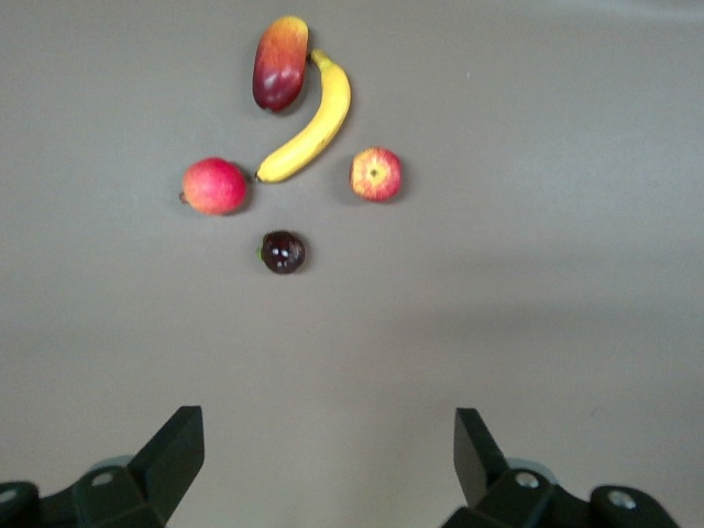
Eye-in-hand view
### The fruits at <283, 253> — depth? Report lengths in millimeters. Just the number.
566

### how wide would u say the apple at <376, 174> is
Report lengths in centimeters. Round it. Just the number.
7

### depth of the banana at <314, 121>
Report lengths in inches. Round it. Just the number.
22

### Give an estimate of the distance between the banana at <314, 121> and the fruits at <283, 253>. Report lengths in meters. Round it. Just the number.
0.18

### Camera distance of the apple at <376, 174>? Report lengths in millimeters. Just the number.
539

